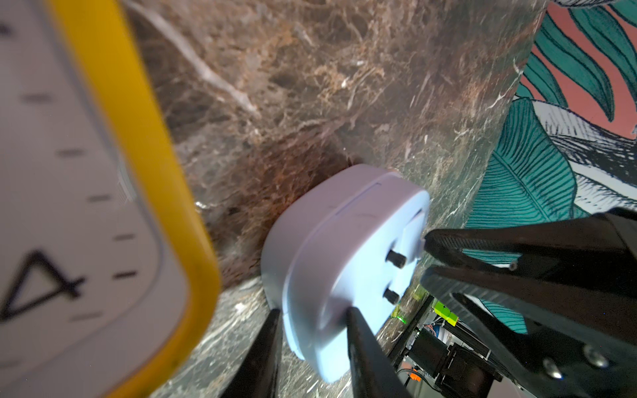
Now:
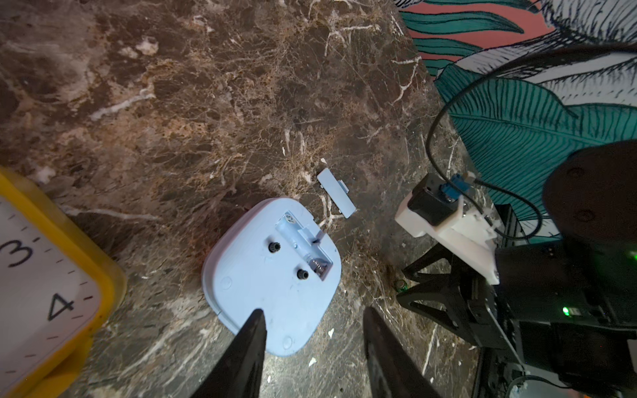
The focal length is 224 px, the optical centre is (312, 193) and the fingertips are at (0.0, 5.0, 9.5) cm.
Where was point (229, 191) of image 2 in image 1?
[348, 122]
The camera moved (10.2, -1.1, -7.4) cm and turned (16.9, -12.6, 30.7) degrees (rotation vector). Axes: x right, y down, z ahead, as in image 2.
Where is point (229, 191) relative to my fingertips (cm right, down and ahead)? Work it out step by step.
In image 1: (348, 122)
Lens distortion: small
Corrected for the turn = (348, 122) rotated by (-16.9, 12.6, -30.7) degrees = (371, 165)
Shift in x = 371 - 229 = 142 px
Pixels from centre = 371 - 312 = 59 px
Depth = (focal length * move right - pixels from centre * move ahead) / shift = (224 * 10.2 - 59 * (-7.4)) / 142 = (2284.8 - (-436.6)) / 142 = 2721.4 / 142 = 19.2 cm
Right of the camera = (x - centre x) * depth / focal length = (229 - 312) * 19.2 / 224 = -7.1 cm
Down from the camera = (y - centre y) * depth / focal length = (191 - 193) * 19.2 / 224 = -0.2 cm
From the fingertips = (right, down, depth) - fingertips = (-7.1, -0.2, 19.2) - (0.0, 5.0, 9.5) = (-7.1, -5.2, 9.7) cm
Is that point where the fingertips would close? no
